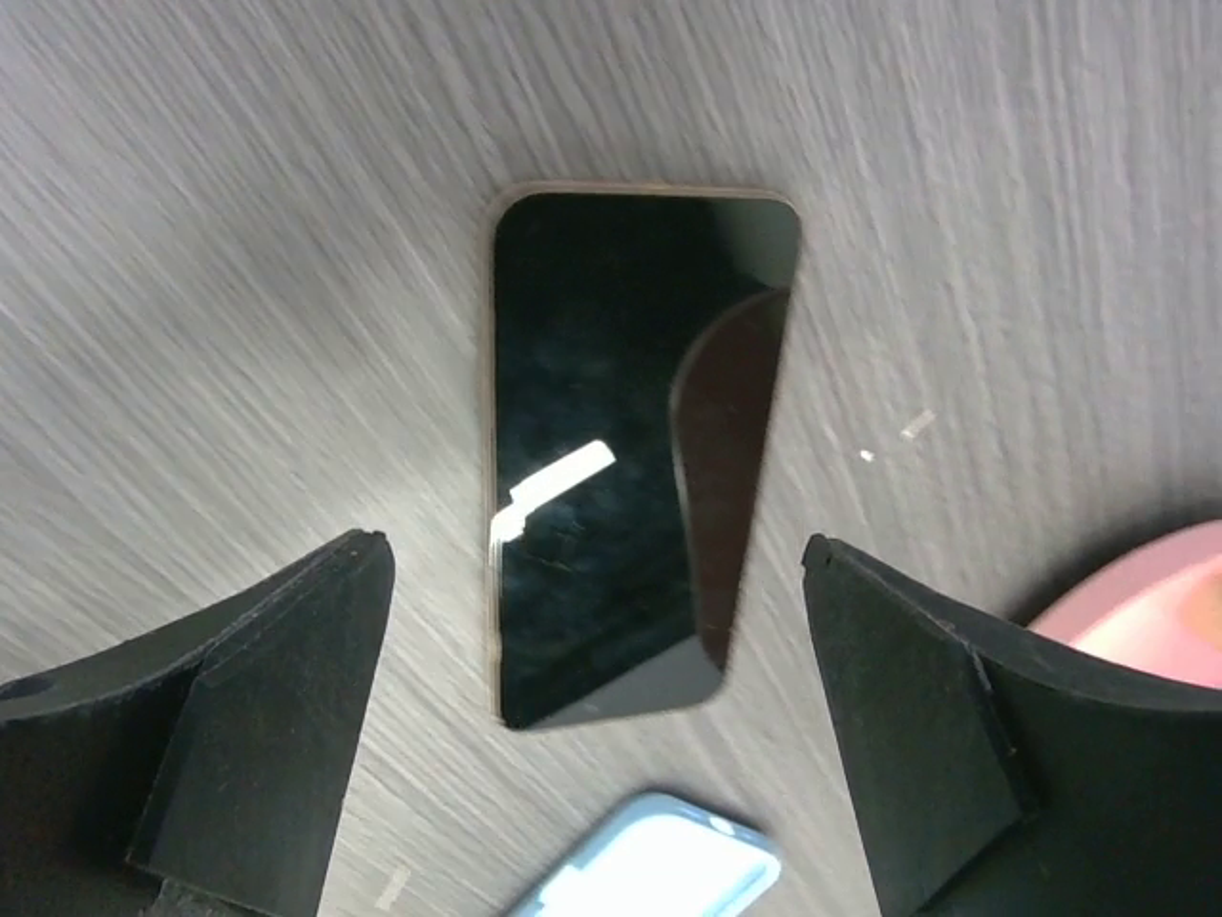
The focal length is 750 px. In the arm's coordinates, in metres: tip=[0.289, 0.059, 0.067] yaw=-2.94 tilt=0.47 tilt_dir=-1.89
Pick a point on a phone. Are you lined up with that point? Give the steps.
Phone: pixel (663, 858)
Where the gripper would land: (548, 446)
Offset right in the picture ~ 0.040 m
Offset up in the picture ~ -0.187 m
Picture right, in the arm's axes = (cos(yaw), sin(yaw)) = (cos(-2.94), sin(-2.94)) = (-0.980, -0.200)
Picture up, in the arm's axes = (-sin(yaw), cos(yaw)) = (0.200, -0.980)
Move = offset right * picture right + offset up * picture up = 0.040 * (-0.980, -0.200) + (-0.187) * (0.200, -0.980) = (-0.077, 0.175) m
New position = tip + move = (0.289, 0.059) + (-0.077, 0.175) = (0.212, 0.234) m
Length of the move = sqrt((-0.077)**2 + 0.175**2) = 0.191 m
Lined up (within 0.02 m)? 0.191 >= 0.02, so no
